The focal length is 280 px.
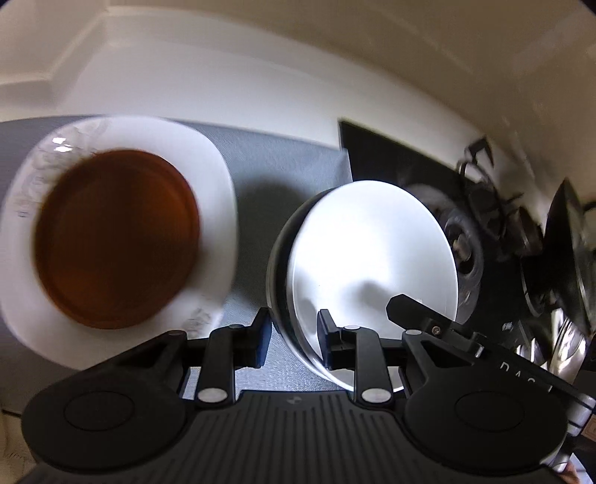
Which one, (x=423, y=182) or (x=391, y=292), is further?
(x=423, y=182)

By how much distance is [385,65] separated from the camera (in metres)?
0.341

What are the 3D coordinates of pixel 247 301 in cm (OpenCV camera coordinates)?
(-4.2, 4.5, 23.5)

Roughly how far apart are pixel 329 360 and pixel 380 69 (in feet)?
1.376

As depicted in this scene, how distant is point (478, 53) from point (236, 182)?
1.355ft

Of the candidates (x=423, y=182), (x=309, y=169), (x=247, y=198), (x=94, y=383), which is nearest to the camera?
(x=94, y=383)

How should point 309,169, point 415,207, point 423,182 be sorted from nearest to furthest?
point 415,207, point 309,169, point 423,182

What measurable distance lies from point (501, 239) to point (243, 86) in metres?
0.530

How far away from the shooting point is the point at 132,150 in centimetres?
20.4

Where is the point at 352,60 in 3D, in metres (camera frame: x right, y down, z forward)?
(0.083, -0.276, 0.333)

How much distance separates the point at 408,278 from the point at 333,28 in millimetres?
336

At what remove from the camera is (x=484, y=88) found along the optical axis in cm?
34.1

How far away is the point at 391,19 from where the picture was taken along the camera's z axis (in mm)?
260

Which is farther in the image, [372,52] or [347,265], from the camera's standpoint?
[372,52]

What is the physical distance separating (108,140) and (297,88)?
0.836 feet

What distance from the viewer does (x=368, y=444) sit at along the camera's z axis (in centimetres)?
4.4

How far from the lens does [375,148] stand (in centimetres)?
36.1

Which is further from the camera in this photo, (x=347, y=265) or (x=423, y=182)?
(x=423, y=182)

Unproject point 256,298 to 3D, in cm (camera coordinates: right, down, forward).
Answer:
(-3.4, 4.2, 23.9)

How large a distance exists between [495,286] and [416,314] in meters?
0.374

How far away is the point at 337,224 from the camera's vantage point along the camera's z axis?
6.76 inches

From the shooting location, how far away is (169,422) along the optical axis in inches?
1.87

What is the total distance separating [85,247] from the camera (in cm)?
18.2
